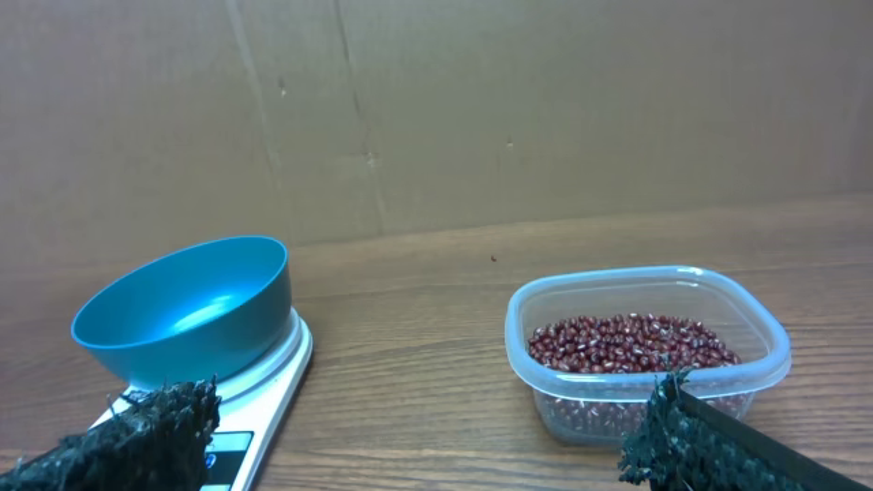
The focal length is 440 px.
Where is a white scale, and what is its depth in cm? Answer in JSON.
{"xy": [259, 390], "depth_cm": 35.1}
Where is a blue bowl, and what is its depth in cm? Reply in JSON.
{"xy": [208, 332], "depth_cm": 30.8}
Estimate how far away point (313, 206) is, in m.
0.651
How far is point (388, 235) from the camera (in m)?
0.657
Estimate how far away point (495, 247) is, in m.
0.567
